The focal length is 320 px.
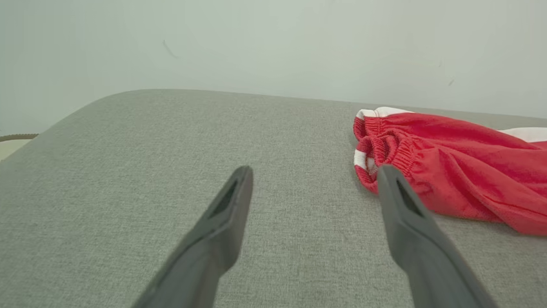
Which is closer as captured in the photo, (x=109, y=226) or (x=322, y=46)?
(x=109, y=226)

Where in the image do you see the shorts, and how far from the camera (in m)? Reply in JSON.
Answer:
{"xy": [498, 178], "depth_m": 0.234}

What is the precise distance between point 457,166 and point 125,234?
0.26 m

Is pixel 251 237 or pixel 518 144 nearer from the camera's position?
pixel 251 237

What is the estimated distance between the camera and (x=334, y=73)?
0.61 metres

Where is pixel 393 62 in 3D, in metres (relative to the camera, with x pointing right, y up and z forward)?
(0.228, 0.176, 0.584)

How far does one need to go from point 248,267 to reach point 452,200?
160 millimetres

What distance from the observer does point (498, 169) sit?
257mm

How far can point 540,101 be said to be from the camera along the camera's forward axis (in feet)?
1.93

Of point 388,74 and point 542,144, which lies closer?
point 542,144

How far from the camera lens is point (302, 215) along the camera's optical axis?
9.88 inches

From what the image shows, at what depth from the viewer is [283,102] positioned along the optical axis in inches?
17.48

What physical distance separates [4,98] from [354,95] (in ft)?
2.40

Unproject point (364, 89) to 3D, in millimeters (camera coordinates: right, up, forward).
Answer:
(180, 130, 616)

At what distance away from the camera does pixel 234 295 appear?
204 millimetres

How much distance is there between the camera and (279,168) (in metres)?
0.30

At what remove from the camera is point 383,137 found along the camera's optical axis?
10.76 inches

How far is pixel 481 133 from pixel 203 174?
0.27m
